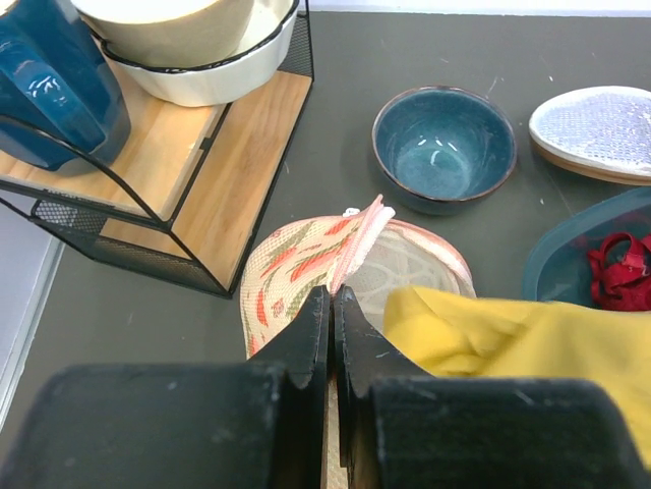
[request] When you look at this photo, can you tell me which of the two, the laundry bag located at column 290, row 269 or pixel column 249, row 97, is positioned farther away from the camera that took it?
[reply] Pixel column 249, row 97 is the more distant one.
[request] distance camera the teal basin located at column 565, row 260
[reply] Close to 14.5 inches.
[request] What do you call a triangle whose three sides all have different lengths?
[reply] A scalene triangle
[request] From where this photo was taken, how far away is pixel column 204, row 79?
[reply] Somewhere near 9.8 inches.
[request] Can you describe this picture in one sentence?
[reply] A dark gripper holds the edge of a patterned mesh item above a grey surface, with bowls, a brush, some cloth and a small rack around it.
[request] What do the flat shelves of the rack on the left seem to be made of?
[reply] They seem to be made of light-coloured wood.
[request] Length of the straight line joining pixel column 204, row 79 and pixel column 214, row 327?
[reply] My estimate is 9.0 inches.
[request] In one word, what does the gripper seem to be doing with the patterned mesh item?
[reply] Grasping
